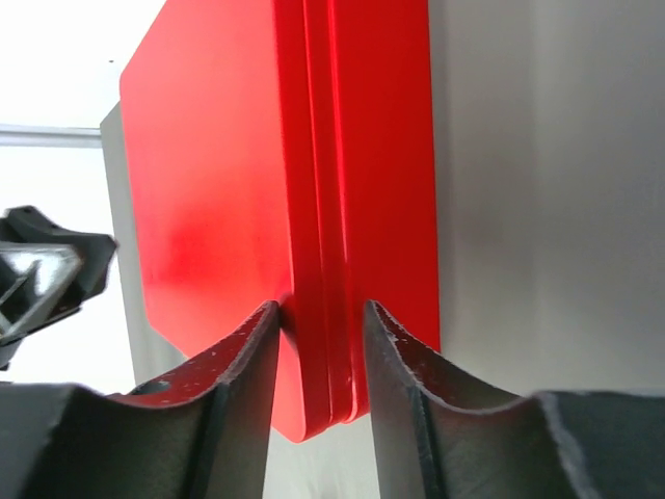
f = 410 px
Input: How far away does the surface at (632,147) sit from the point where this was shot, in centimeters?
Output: about 12.1 centimeters
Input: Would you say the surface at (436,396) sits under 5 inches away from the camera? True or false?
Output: true
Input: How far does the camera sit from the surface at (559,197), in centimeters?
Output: about 13.9 centimeters
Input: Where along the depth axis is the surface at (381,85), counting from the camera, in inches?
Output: about 5.9 inches
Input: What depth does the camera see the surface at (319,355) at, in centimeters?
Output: about 14.5 centimeters
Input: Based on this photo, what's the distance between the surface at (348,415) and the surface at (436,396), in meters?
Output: about 0.095 meters
